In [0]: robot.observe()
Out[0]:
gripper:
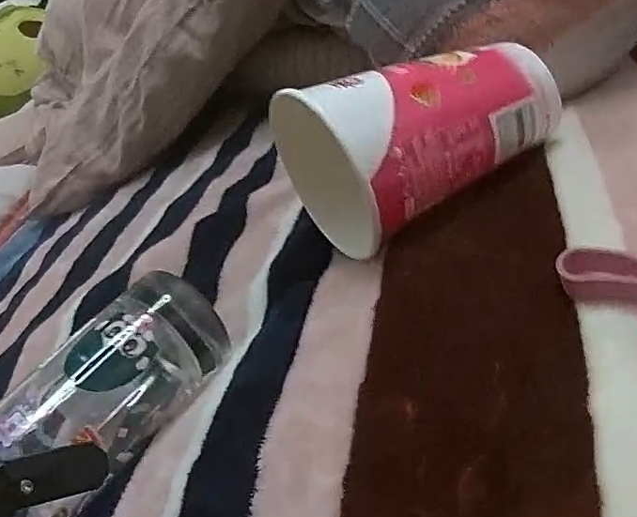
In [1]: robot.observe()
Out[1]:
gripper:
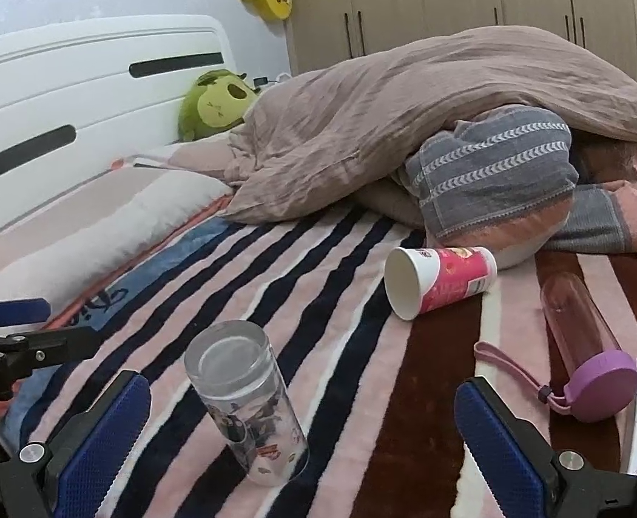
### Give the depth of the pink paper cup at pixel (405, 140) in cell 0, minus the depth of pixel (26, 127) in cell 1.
-48.1 cm

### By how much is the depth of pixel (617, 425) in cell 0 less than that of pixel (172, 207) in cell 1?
56.5 cm

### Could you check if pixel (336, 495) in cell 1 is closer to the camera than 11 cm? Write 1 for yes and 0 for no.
0

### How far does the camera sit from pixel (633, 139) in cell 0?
25.0 cm

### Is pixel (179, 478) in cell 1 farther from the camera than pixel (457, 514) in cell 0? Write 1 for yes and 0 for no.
1

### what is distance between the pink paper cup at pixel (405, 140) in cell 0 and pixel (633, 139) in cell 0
12.2 cm

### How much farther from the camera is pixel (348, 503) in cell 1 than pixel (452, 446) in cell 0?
8.0 cm

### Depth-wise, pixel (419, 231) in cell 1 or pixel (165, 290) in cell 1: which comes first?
pixel (165, 290) in cell 1

